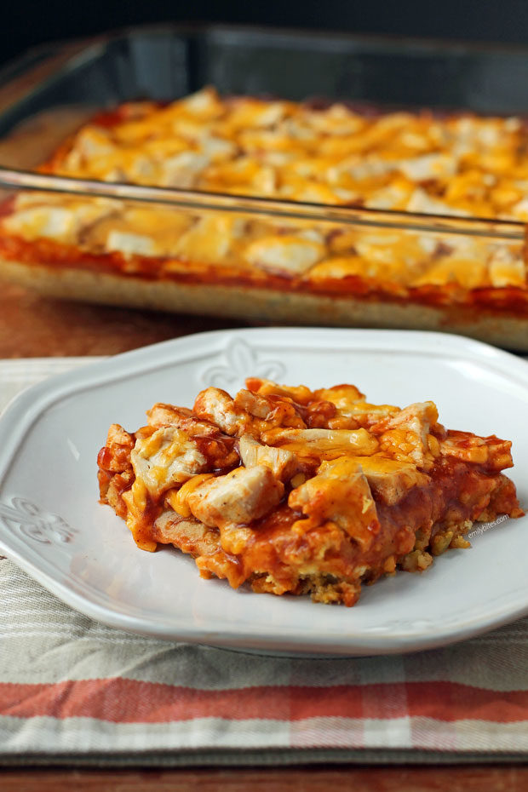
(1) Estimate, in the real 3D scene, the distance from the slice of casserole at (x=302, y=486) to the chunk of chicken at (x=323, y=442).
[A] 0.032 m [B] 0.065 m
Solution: A
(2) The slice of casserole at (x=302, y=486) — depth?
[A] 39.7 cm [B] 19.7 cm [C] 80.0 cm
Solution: A
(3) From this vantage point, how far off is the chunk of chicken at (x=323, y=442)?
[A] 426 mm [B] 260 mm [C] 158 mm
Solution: A
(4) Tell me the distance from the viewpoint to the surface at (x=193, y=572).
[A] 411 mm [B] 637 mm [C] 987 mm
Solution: A
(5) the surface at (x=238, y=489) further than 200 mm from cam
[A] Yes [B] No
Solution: A
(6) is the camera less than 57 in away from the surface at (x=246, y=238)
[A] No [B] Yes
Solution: B
